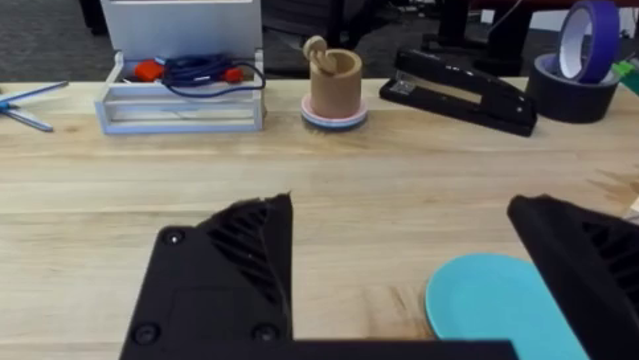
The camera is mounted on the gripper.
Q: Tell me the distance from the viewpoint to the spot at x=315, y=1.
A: 1814 mm
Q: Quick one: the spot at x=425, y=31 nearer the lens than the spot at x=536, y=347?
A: no
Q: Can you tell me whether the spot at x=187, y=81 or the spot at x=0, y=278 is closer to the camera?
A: the spot at x=0, y=278
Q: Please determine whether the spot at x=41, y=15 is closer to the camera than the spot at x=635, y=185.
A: no
